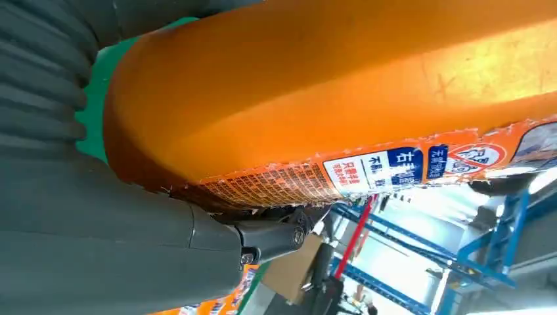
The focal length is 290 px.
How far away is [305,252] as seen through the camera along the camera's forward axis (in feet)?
2.90

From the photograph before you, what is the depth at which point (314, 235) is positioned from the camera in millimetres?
903

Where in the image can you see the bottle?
(328, 85)
